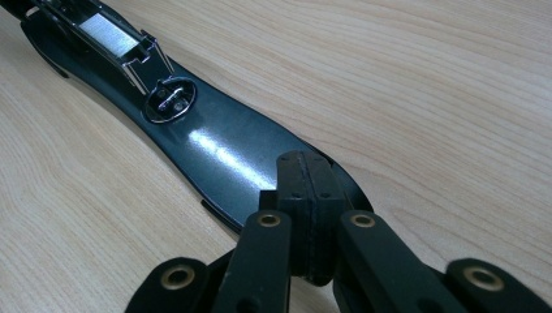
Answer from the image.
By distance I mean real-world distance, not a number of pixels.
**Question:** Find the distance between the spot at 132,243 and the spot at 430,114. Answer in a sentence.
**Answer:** The vector from the spot at 132,243 to the spot at 430,114 has a length of 0.15 m.

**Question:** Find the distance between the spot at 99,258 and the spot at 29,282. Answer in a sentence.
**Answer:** The vector from the spot at 99,258 to the spot at 29,282 has a length of 0.03 m.

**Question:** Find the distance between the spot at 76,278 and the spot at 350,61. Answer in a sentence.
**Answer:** The vector from the spot at 76,278 to the spot at 350,61 has a length of 0.17 m.

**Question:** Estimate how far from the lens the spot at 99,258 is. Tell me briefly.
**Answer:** The spot at 99,258 is at a depth of 0.12 m.

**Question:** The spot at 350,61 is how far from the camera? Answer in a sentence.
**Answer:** The range from the camera to the spot at 350,61 is 0.16 m.

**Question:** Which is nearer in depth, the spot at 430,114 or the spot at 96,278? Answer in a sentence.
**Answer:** In the comparison between the spot at 430,114 and the spot at 96,278, the closer to the camera is the spot at 96,278.

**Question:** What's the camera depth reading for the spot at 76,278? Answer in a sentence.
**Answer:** From where the picture was taken, the spot at 76,278 is about 0.12 m away.

